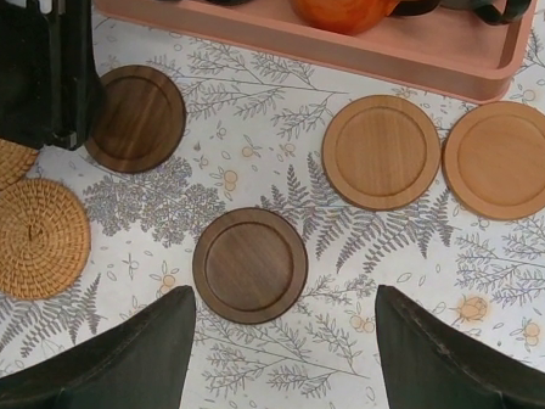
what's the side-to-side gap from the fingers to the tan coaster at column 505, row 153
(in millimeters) Roughly 163 millimeters right for the tan coaster at column 505, row 153.
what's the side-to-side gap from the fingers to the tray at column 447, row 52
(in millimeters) Roughly 119 millimeters right for the tray at column 447, row 52.
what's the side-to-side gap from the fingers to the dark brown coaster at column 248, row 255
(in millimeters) Roughly 30 millimeters left for the dark brown coaster at column 248, row 255.
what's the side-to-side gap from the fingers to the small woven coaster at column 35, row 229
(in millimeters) Roughly 206 millimeters left for the small woven coaster at column 35, row 229.
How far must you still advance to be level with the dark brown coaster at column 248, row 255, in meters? Something like 0.145 meters.
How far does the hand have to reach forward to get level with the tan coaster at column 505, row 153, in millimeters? 196 millimeters more.
